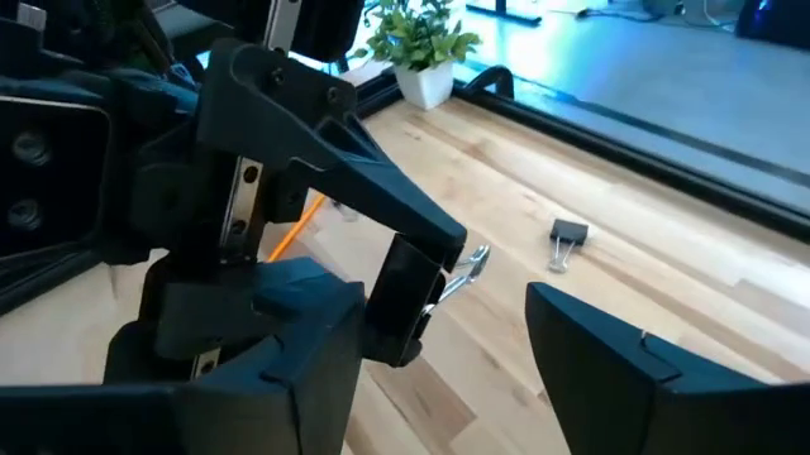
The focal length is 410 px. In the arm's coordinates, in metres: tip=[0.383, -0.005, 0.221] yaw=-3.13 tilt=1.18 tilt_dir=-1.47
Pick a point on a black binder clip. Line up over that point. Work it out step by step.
Black binder clip: pixel (408, 293)
Going straight down, the gripper lands: below the image
Gap right in the image ≈ -0.015 m
Gap up in the image ≈ 0.011 m
Image right, in the arm's axes = (cos(yaw), sin(yaw)) = (cos(-3.13), sin(-3.13)) = (-1.000, -0.012)
Image up, in the arm's axes = (-sin(yaw), cos(yaw)) = (0.012, -1.000)
Move = gap right × image right + gap up × image up = -0.015 × (-1.000, -0.012) + 0.011 × (0.012, -1.000) = (0.015, -0.011) m
Target = tip + move = (0.383, -0.005) + (0.015, -0.011) = (0.398, -0.016) m
Length of the move = √(0.015² + (-0.011)²) = 0.019 m
Lined up before the move (within 0.02 m)? 0.019 < 0.02, so yes
